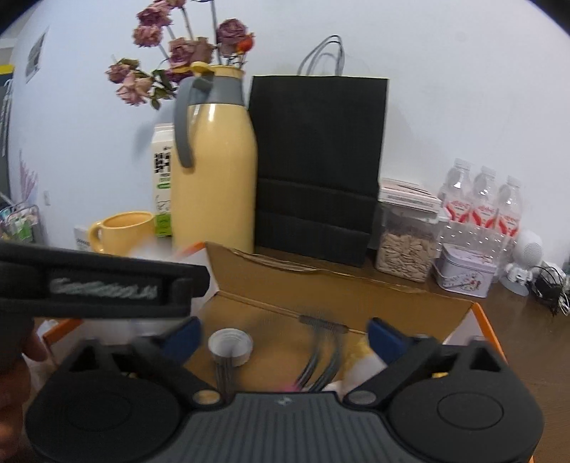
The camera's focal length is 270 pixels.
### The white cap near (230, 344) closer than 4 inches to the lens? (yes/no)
no

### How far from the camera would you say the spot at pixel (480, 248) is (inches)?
16.7

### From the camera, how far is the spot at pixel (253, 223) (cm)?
43.6

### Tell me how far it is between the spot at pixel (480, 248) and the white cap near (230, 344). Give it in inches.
19.3

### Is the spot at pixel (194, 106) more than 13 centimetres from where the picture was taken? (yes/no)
yes

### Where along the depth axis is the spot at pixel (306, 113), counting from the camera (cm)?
40.7

